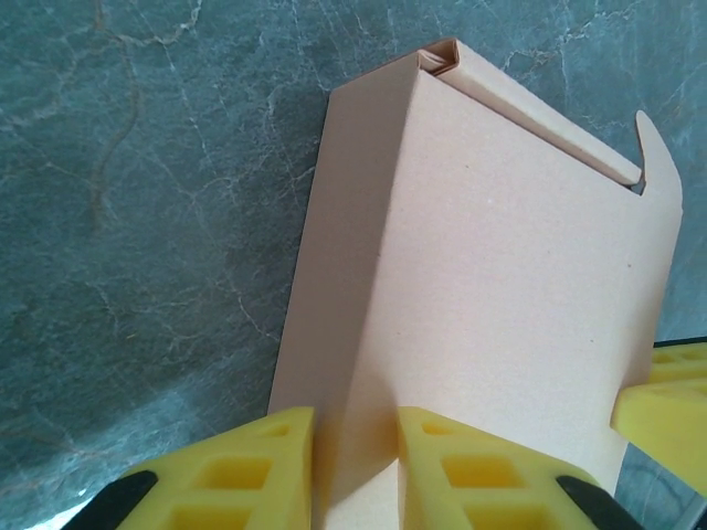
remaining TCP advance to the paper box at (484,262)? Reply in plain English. 2.5 centimeters forward.
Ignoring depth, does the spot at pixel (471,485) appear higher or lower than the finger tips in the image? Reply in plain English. In the image, the spot at pixel (471,485) appears lower than the finger tips.
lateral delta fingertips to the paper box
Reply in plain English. 3.1 centimeters right.
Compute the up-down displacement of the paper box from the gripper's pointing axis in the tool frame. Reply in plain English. Around 2.8 centimeters up, I think.
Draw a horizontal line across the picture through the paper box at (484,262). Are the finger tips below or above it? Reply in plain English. The finger tips appear below the paper box at (484,262) in the picture.
